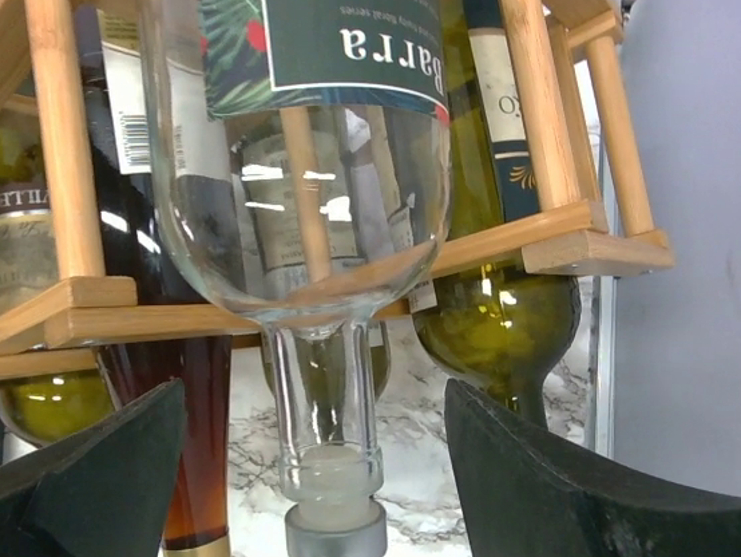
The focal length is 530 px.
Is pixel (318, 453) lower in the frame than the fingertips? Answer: Yep.
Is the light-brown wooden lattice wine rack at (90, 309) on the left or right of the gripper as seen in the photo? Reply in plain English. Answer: To center on the light-brown wooden lattice wine rack at (90, 309), the arm must translate left.
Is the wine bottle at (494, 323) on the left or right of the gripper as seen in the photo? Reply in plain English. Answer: To center on the wine bottle at (494, 323), the arm must translate right.
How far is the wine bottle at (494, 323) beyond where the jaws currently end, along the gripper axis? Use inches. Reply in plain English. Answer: The forward distance from the fingertips along the tool axis to the wine bottle at (494, 323) is 2.4 in.
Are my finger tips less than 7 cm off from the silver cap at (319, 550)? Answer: Yep
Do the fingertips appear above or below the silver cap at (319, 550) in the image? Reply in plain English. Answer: In the image, the fingertips are above the silver cap at (319, 550).
